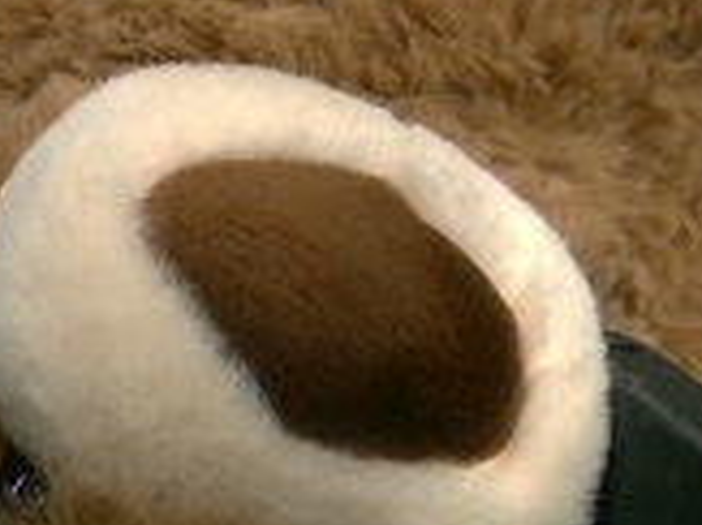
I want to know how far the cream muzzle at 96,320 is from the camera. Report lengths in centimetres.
approximately 8.1 centimetres
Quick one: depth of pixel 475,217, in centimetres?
approximately 9.3 centimetres
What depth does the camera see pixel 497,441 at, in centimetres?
approximately 8.6 centimetres
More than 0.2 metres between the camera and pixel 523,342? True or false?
false
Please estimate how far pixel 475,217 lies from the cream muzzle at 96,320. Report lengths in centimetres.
approximately 3.7 centimetres
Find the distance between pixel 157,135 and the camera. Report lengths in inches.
approximately 3.5 inches
